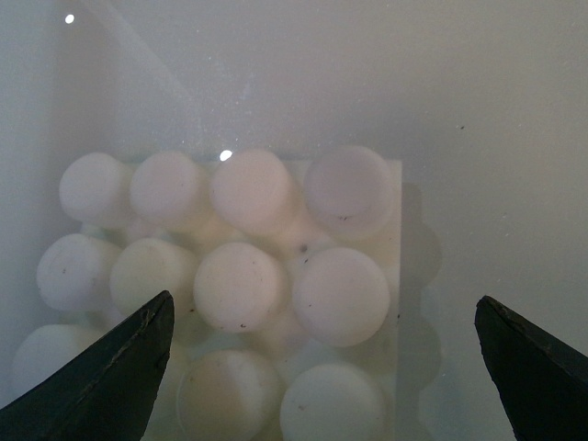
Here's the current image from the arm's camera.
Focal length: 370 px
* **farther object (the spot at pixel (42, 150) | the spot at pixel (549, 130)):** The spot at pixel (42, 150).
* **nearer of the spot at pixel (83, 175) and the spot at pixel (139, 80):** The spot at pixel (83, 175).
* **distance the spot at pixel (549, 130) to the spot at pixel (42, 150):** 0.24 meters.
